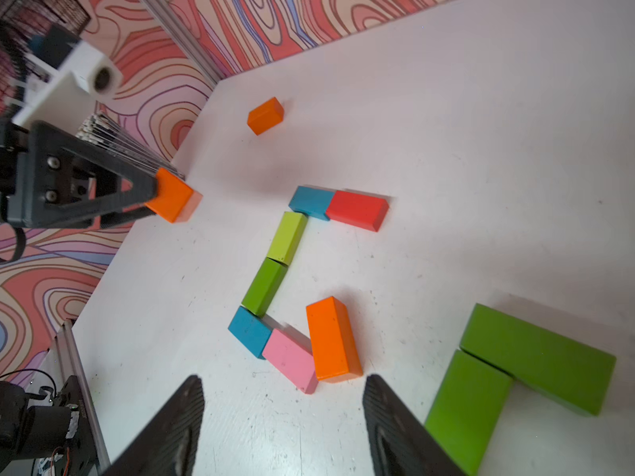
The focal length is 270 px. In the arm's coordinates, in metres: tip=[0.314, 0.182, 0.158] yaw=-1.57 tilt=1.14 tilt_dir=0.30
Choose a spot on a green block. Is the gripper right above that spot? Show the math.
Green block: at (559, 365)
Going straight down, the gripper lands at: (395, 411)
Offset right in the image ≈ 0.097 m
Offset up in the image ≈ 0.016 m
Image right, in the arm's axes = (cos(yaw), sin(yaw)) = (cos(-1.57), sin(-1.57)) = (0.001, -1.000)
Image up, in the arm's axes = (-sin(yaw), cos(yaw)) = (1.000, 0.001)
Move = offset right · image right + offset up · image up = 0.097 · (0.001, -1.000) + 0.016 · (1.000, 0.001) = (0.016, -0.097) m
Goal = tip + move = (0.314, 0.182) + (0.016, -0.097) = (0.330, 0.085) m
Length of the move = √(0.016² + (-0.097)²) = 0.098 m
Lined up (within 0.02 m)? 0.098 ≥ 0.02, so no
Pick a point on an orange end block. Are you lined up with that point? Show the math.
Orange end block: at (176, 202)
Going straight down, the gripper lands at: (395, 411)
Offset right in the image ≈ -0.108 m
Offset up in the image ≈ 0.130 m
Image right, in the arm's axes = (cos(yaw), sin(yaw)) = (cos(-1.57), sin(-1.57)) = (0.001, -1.000)
Image up, in the arm's axes = (-sin(yaw), cos(yaw)) = (1.000, 0.001)
Move = offset right · image right + offset up · image up = -0.108 · (0.001, -1.000) + 0.130 · (1.000, 0.001) = (0.130, 0.108) m
Goal = tip + move = (0.314, 0.182) + (0.130, 0.108) = (0.444, 0.290) m
Length of the move = √(0.130² + 0.108²) = 0.169 m
Lined up (within 0.02 m)? 0.169 ≥ 0.02, so no
